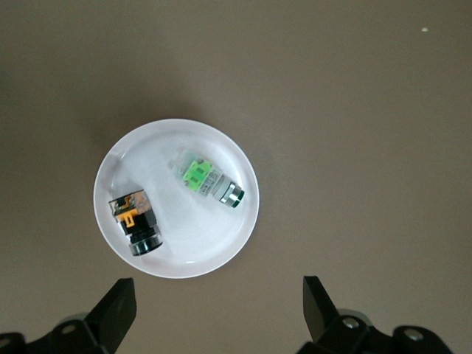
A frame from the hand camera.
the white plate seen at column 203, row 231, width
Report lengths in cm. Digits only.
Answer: 18.4
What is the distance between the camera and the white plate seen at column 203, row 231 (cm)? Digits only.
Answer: 34.5
